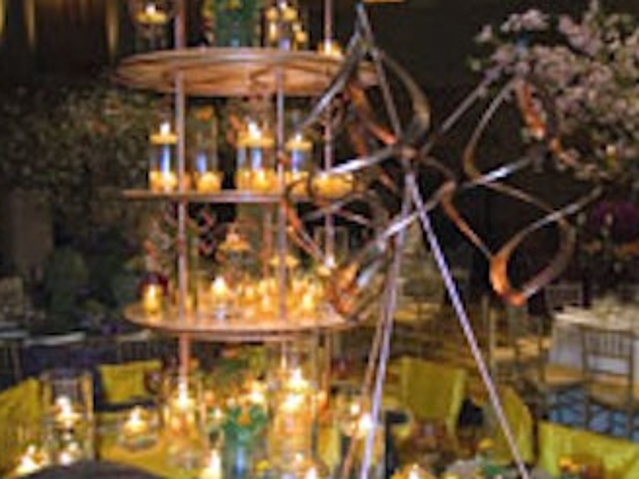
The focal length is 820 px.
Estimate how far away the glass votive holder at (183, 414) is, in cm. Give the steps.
Opposite edges: (184, 369), (184, 471)
True span: about 34.5 cm
Apparent span = 471 - 369 = 102 px
Distance from the camera = focal length * true span / apparent span = 820 * 34.5 / 102 = 277.4 cm
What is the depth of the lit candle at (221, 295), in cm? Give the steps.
Opposite edges: (219, 275), (223, 320)
True span: about 15.5 cm
Apparent span = sqrt((223 - 219)^2 + (320 - 275)^2) = 45 px
Distance from the camera = focal length * true span / apparent span = 820 * 15.5 / 45 = 282.4 cm
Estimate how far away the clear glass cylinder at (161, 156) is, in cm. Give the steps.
Opposite edges: (163, 121), (163, 193)
True span: about 24.2 cm
Apparent span = 193 - 121 = 72 px
Distance from the camera = focal length * true span / apparent span = 820 * 24.2 / 72 = 275.6 cm
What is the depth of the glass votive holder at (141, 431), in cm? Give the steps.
Opposite edges: (139, 405), (139, 450)
True span: about 15.9 cm
Apparent span = 450 - 405 = 45 px
Distance from the camera = focal length * true span / apparent span = 820 * 15.9 / 45 = 289.7 cm
